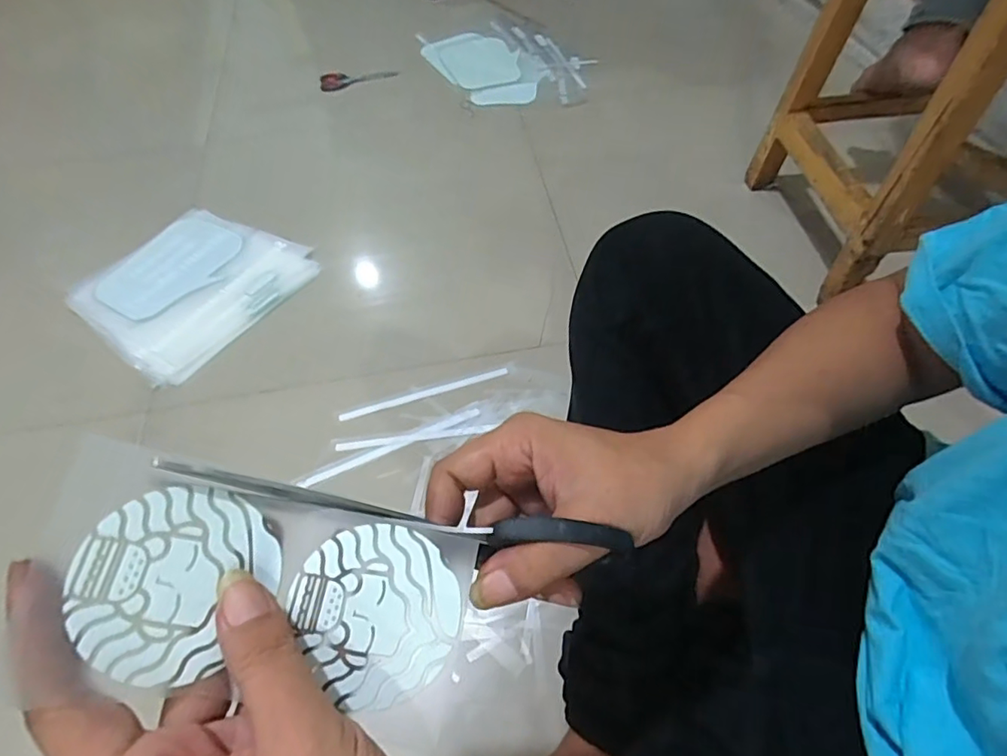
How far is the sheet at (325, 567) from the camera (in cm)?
21.5
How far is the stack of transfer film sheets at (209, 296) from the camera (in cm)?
85.5
